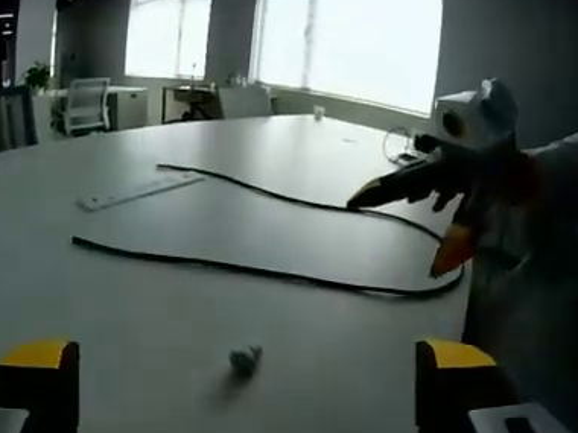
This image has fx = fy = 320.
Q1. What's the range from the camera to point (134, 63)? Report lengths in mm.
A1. 4187 millimetres

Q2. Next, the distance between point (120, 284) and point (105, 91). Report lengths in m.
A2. 3.593 metres

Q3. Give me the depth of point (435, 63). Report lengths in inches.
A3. 79.8 inches

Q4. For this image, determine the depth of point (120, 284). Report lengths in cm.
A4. 33.1 centimetres

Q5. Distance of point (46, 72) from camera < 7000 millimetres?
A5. Yes

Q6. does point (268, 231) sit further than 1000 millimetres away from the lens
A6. No

